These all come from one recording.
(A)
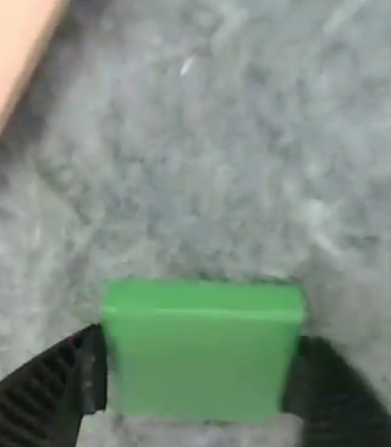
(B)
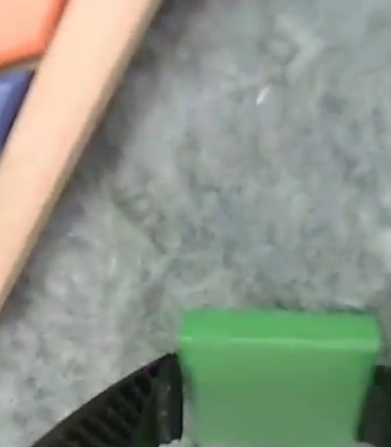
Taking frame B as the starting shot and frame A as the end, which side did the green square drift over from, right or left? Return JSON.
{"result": "right"}

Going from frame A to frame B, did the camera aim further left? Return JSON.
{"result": "yes"}

